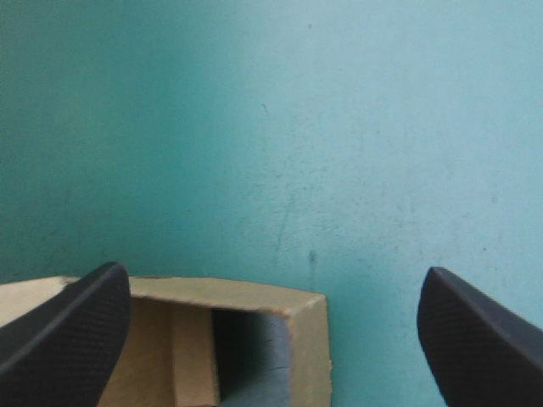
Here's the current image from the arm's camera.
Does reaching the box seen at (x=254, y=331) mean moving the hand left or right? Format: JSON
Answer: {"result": "left"}
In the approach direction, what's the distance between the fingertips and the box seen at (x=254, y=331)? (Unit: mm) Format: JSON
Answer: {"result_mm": 178}
